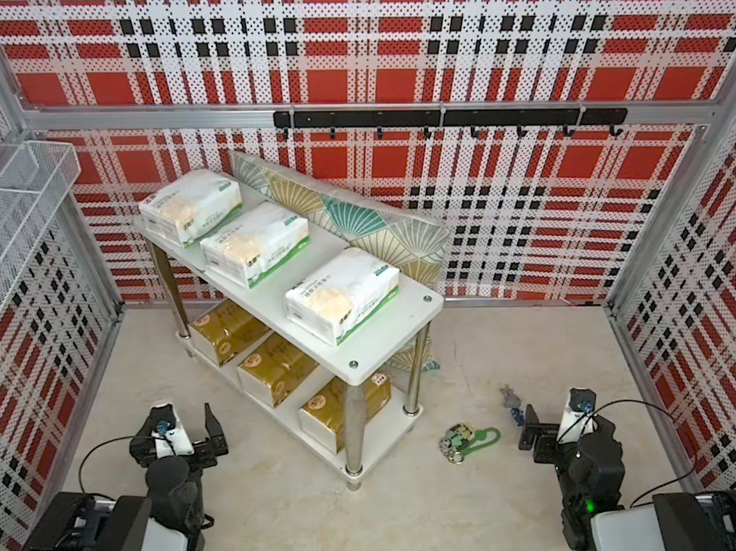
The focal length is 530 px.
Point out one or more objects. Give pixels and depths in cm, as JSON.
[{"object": "fan pattern cushion", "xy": [419, 242], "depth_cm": 80.8}, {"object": "green sloth figure keychain", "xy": [459, 441], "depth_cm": 98.9}]
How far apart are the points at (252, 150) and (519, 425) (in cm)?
72.5
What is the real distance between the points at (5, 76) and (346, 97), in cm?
54.6
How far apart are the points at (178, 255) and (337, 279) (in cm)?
28.9
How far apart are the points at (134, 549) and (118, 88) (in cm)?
76.1
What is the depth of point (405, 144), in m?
0.986
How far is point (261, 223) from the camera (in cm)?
77.5
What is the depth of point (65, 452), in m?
1.055
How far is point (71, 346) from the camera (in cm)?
110.8
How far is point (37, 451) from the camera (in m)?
0.981
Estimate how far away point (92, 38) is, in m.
0.832
